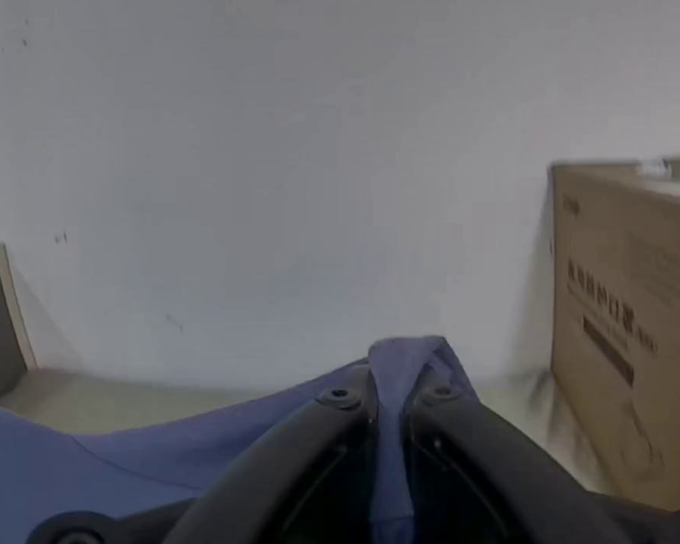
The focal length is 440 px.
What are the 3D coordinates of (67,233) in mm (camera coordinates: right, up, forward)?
(-752, 69, 1068)

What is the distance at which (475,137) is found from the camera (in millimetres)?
853

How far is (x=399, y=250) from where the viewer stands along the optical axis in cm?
95.2

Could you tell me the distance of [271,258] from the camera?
1.00 m

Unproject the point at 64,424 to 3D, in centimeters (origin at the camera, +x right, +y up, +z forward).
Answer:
(-67.4, -40.1, 92.2)

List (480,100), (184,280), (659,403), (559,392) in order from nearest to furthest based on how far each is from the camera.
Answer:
(659,403)
(480,100)
(559,392)
(184,280)

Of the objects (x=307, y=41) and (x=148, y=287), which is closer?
(x=307, y=41)

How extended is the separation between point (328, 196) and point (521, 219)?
1.395 feet

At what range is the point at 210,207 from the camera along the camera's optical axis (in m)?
0.98

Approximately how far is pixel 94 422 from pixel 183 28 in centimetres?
95.0

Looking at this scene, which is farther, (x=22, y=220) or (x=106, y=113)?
(x=22, y=220)

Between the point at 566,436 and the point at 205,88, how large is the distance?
105.5 centimetres

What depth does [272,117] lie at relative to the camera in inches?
35.33

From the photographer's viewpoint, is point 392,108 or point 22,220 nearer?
point 392,108

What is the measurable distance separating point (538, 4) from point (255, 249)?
0.84 meters

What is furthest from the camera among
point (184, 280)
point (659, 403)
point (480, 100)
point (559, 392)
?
point (184, 280)

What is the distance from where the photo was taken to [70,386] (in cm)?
110.4

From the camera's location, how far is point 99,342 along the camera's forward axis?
3.784 ft

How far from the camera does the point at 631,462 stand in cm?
55.6

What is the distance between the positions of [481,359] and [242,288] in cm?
59.0

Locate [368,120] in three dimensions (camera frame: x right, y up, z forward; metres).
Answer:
(0.056, 0.315, 0.872)

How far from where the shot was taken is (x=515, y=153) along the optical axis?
85.2 cm

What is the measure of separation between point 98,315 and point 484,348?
101.6cm
